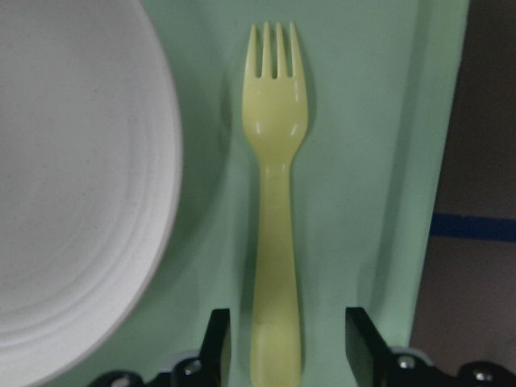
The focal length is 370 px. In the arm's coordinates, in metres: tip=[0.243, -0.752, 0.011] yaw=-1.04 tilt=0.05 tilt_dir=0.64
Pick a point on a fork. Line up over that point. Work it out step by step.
Fork: at (275, 105)
Going straight down, the gripper lands at: (287, 328)
Error right in the picture ≈ -0.003 m
Error up in the picture ≈ 0.095 m
Picture right, in the arm's axes = (cos(yaw), sin(yaw)) = (cos(-1.04), sin(-1.04)) = (0.506, -0.862)
Picture up, in the arm's axes = (-sin(yaw), cos(yaw)) = (0.862, 0.506)
Move = error right × picture right + error up × picture up = -0.003 × (0.506, -0.862) + 0.095 × (0.862, 0.506) = (0.080, 0.051) m
Target = tip + move = (0.243, -0.752) + (0.080, 0.051) = (0.323, -0.701) m
Length of the move = √(0.080² + 0.051²) = 0.095 m
Lined up to begin with (within 0.02 m)? 0.095 ≥ 0.02, so no
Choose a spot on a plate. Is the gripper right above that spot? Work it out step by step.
Plate: at (90, 128)
Going straight down, the gripper lands at: (287, 328)
Error right in the picture ≈ -0.080 m
Error up in the picture ≈ 0.087 m
Picture right, in the arm's axes = (cos(yaw), sin(yaw)) = (cos(-1.04), sin(-1.04)) = (0.506, -0.862)
Picture up, in the arm's axes = (-sin(yaw), cos(yaw)) = (0.862, 0.506)
Move = error right × picture right + error up × picture up = -0.080 × (0.506, -0.862) + 0.087 × (0.862, 0.506) = (0.035, 0.113) m
Target = tip + move = (0.243, -0.752) + (0.035, 0.113) = (0.278, -0.639) m
Length of the move = √(0.035² + 0.113²) = 0.118 m
Lined up (within 0.02 m)? 0.118 ≥ 0.02, so no
